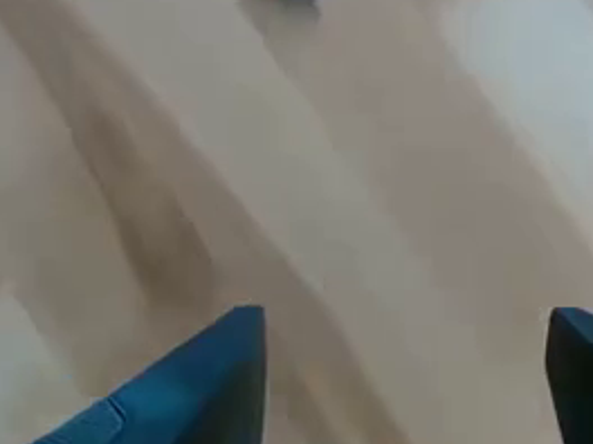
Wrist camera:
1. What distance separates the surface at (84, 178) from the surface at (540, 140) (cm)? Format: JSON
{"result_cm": 12.4}
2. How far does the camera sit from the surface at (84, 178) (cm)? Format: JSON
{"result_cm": 18.8}
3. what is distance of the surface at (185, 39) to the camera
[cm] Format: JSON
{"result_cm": 19.8}
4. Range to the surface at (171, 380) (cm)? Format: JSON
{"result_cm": 8.1}
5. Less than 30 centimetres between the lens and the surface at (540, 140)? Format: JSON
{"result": true}
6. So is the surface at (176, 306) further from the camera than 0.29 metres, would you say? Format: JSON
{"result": false}
